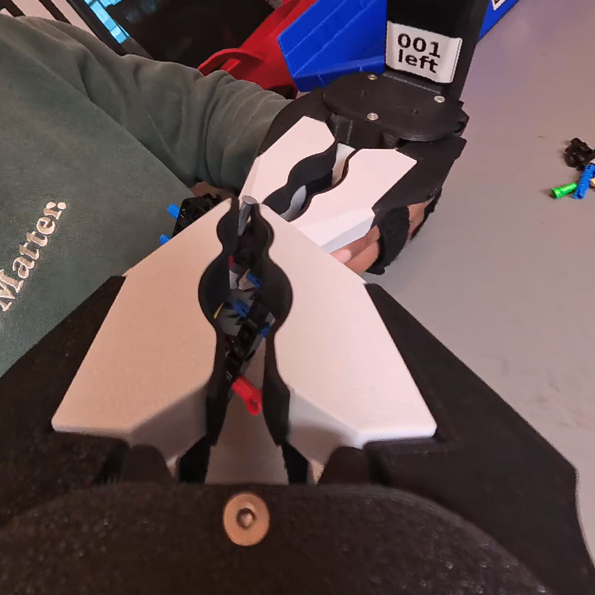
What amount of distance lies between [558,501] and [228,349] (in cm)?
11.1

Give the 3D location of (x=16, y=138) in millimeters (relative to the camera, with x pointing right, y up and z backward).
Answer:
(-208, 116, -255)

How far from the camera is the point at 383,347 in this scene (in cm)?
8.3

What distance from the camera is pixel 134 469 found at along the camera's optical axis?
59 mm

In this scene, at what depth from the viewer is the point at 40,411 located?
0.211 feet

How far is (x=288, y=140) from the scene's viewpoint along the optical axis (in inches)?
7.54

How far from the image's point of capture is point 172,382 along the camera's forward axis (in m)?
0.071

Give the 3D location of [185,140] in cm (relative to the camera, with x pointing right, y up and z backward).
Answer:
(-12.3, 17.1, -39.9)

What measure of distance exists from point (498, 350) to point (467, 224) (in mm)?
95

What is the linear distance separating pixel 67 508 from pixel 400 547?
4.1 cm

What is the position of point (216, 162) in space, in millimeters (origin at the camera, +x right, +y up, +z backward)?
(-88, 147, -404)

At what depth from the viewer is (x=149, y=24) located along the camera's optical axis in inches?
37.23

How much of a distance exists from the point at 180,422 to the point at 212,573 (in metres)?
0.025

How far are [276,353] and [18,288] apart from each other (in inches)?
8.88

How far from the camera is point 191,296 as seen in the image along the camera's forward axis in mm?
88

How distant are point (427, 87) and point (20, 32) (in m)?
0.336

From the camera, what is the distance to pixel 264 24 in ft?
3.614

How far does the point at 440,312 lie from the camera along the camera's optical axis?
24.7cm
